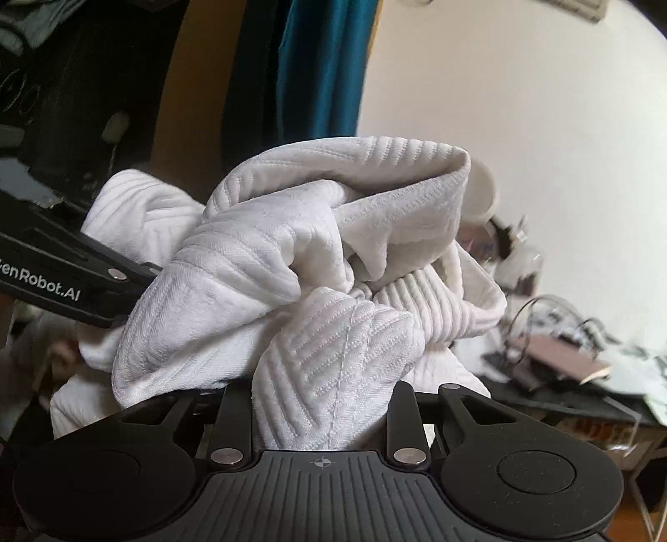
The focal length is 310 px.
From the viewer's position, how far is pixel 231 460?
0.05m

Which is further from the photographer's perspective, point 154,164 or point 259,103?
point 154,164

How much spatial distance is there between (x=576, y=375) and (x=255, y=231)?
0.69 meters

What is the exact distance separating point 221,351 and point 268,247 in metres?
0.03

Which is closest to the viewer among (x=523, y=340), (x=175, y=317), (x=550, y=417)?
(x=175, y=317)

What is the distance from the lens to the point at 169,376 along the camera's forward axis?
77 mm

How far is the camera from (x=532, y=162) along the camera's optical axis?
30.87 inches

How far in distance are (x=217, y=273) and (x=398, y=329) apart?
50mm

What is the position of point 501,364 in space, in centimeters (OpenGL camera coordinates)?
(38.6, -16.5, -61.9)

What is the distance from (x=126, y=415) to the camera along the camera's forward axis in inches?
2.48

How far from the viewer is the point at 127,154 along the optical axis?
1145 millimetres

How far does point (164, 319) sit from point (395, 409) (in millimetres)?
65

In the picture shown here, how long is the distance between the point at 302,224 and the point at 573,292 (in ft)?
3.65

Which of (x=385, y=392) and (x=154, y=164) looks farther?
(x=154, y=164)

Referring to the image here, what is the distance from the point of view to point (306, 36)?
27.8 centimetres

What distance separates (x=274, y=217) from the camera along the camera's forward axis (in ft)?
0.28

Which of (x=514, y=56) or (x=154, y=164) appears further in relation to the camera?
(x=514, y=56)

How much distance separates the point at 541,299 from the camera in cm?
87.5

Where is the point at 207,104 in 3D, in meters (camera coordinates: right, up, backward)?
(-0.222, 0.337, -0.456)

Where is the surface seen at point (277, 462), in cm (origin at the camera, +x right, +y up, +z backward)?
(-1.1, -3.4, -5.5)

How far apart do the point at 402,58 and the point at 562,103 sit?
0.59m

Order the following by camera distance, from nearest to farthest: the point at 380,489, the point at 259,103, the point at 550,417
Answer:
the point at 380,489 < the point at 259,103 < the point at 550,417

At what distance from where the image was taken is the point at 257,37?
11.44 inches
